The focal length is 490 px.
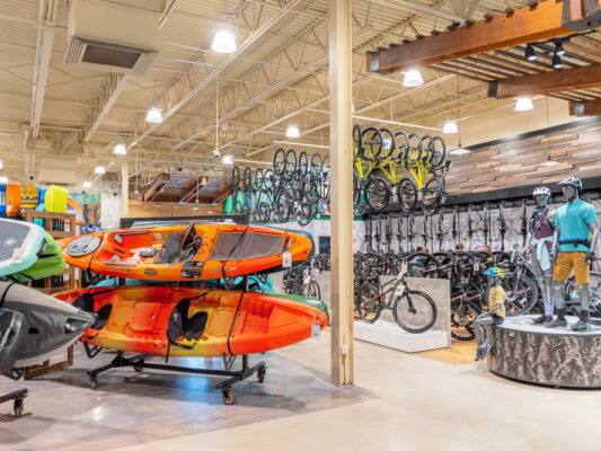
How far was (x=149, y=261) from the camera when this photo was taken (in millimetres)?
5533

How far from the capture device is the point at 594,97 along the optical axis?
716cm

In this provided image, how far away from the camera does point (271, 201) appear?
12.1 meters

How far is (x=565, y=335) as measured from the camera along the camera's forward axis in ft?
15.6

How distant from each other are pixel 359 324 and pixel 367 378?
250 centimetres

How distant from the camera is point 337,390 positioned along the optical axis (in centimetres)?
483

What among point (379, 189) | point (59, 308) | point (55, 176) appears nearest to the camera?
point (59, 308)

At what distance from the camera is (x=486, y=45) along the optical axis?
488 cm

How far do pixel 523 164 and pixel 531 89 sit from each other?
674 centimetres

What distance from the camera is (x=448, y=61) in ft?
18.4

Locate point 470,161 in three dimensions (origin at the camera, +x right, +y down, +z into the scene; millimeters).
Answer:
(4804, -1797, 13812)

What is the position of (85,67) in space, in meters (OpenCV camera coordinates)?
(-3.10, -2.28, 7.07)

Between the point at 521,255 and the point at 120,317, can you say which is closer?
the point at 120,317

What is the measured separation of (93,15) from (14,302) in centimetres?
409

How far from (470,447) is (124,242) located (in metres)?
4.45

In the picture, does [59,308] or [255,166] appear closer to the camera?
[59,308]

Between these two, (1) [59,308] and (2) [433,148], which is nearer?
(1) [59,308]

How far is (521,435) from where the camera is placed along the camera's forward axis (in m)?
3.62

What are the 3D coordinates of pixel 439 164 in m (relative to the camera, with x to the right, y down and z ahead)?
(2.51, -1.11, 8.87)

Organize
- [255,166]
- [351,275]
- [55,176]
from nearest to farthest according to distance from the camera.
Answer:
[351,275]
[55,176]
[255,166]

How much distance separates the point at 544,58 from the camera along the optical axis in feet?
19.4

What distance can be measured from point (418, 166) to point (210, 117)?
873 centimetres

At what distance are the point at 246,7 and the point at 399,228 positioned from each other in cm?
652
